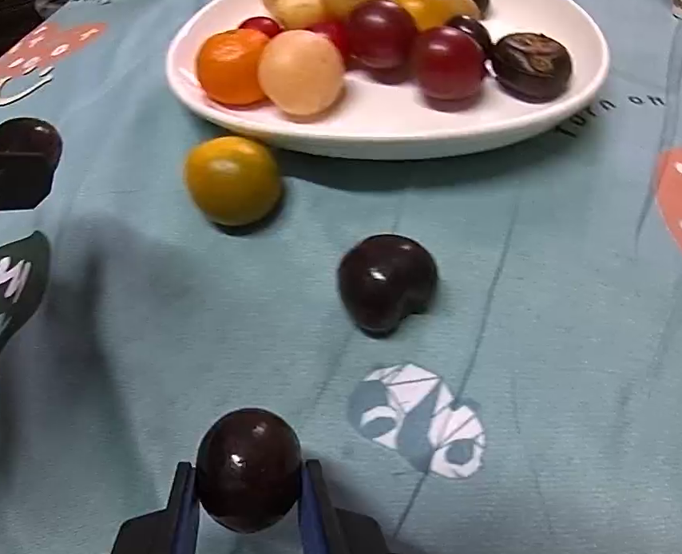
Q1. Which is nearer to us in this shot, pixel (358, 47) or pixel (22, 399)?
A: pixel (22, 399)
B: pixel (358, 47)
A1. A

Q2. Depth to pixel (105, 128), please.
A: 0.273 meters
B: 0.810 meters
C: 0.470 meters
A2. A

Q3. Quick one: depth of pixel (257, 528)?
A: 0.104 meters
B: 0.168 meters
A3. A

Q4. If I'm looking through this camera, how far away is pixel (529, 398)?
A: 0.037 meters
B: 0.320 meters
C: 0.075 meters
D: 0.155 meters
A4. D

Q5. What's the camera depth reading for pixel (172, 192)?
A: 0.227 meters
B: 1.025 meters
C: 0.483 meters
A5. A

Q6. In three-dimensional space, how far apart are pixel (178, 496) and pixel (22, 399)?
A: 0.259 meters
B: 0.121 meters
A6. B

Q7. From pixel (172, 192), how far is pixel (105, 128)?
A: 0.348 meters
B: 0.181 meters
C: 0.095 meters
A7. C

